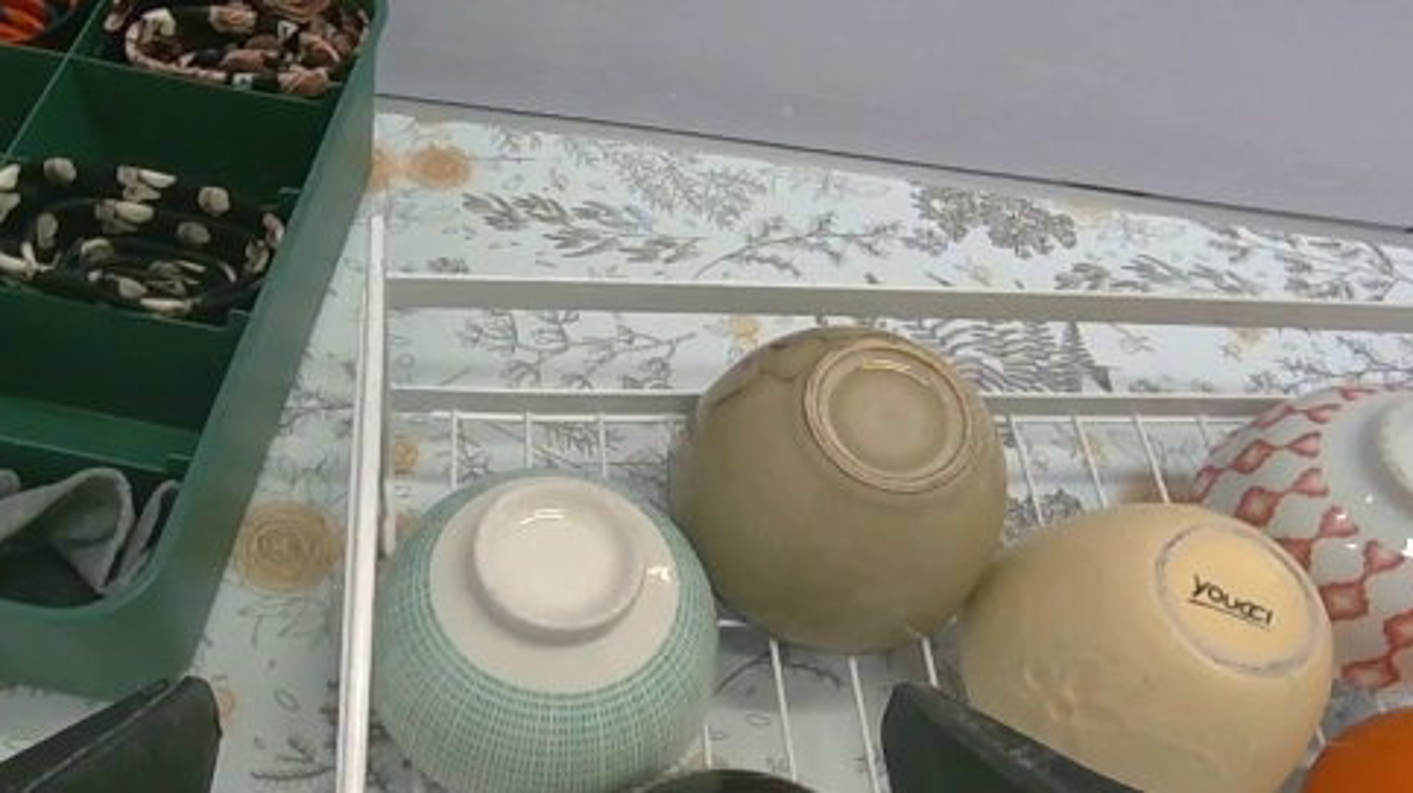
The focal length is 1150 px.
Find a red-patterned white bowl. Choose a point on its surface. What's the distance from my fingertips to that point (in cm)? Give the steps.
Where the fingertips would meet: at (548, 711), depth ~ 14.9 cm
Red-patterned white bowl: at (1379, 487), depth ~ 36.2 cm
Ahead = object depth - fingertip depth = 36.2 - 14.9 = 21.3 cm
Right of the fingertips ~ 26.3 cm
Down from the fingertips ~ -4.5 cm
Distance = sqrt(ahead**2 + right**2 + down**2) = sqrt(21.3**2 + 26.3**2 + (-4.5)**2) = 34.1 cm
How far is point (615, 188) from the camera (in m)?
0.535
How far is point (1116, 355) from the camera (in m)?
0.516
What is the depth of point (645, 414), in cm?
46.9
